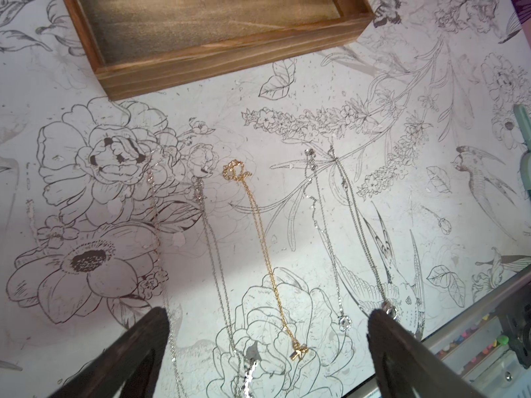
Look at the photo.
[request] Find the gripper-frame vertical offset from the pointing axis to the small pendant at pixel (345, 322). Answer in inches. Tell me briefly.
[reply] Around 4.9 in down, I think.
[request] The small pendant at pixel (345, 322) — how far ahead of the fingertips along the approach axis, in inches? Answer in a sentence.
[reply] That'd be 3.4 in.
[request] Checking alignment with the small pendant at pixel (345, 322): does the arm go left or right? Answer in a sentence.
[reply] The answer is right.
